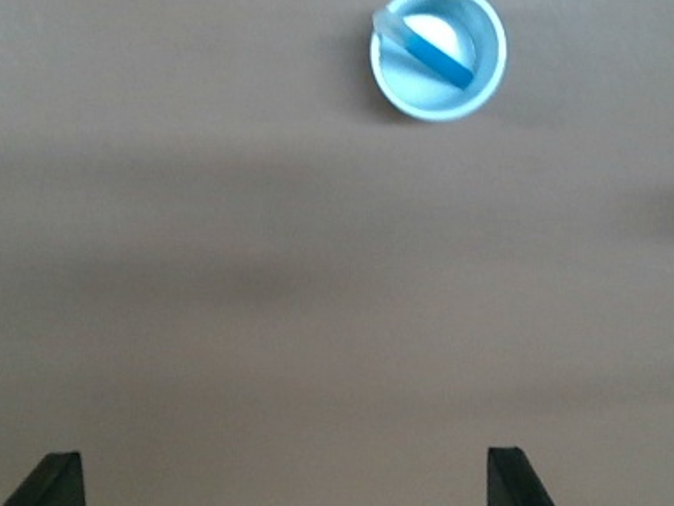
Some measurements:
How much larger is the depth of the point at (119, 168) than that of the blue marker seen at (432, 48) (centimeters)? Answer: 8.3cm
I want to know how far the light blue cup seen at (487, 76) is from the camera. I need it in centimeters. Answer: 46.9cm
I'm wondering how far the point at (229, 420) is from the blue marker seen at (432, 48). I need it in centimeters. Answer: 37.3cm
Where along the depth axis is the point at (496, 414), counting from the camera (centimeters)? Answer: 61.9cm
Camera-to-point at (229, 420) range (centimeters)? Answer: 63.4cm
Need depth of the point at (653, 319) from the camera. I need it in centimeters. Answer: 58.8cm
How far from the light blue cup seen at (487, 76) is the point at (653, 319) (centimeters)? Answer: 27.1cm
